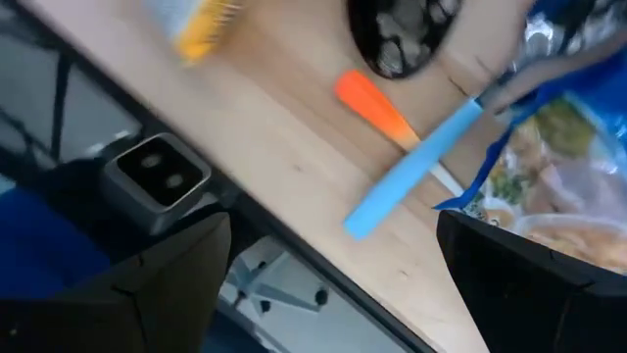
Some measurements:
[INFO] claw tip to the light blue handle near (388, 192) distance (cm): 6.1
